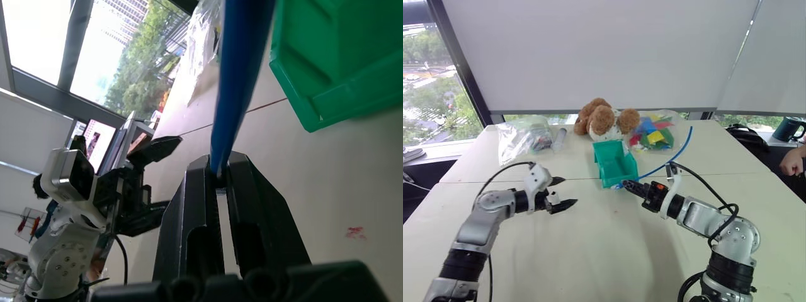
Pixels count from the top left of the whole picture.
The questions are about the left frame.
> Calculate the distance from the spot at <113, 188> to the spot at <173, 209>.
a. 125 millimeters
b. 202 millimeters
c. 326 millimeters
b
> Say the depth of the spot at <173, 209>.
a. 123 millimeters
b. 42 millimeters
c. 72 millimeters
c
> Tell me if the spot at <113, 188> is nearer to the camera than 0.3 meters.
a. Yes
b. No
a
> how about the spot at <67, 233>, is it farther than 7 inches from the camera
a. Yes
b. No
a
